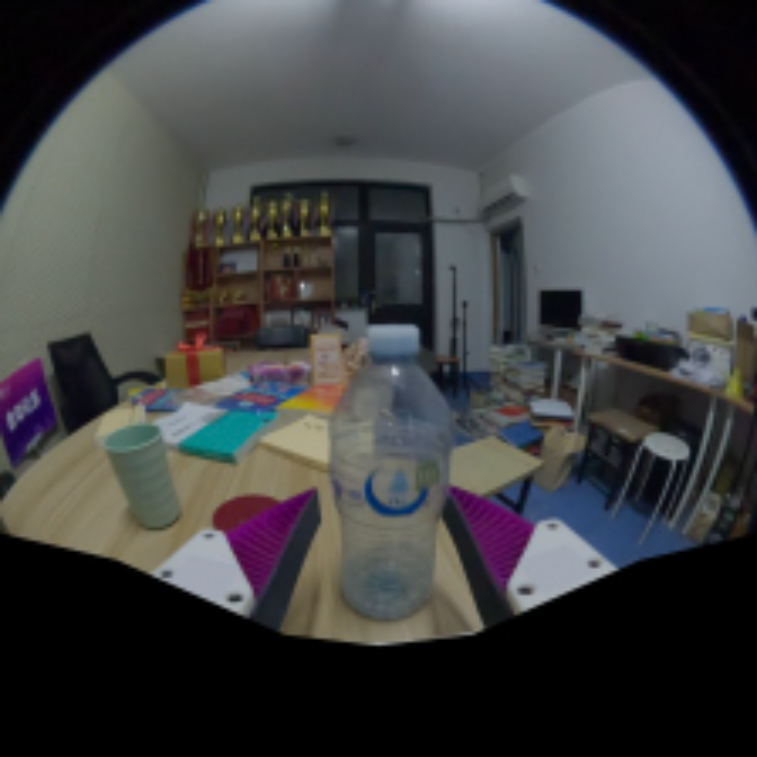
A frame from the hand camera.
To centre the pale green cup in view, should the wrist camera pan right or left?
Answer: Left
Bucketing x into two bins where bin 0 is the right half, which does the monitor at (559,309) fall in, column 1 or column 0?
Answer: Column 0
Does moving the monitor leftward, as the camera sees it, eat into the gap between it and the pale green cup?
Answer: Yes
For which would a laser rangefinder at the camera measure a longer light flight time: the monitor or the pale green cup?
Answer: The monitor
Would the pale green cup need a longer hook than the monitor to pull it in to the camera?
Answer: No
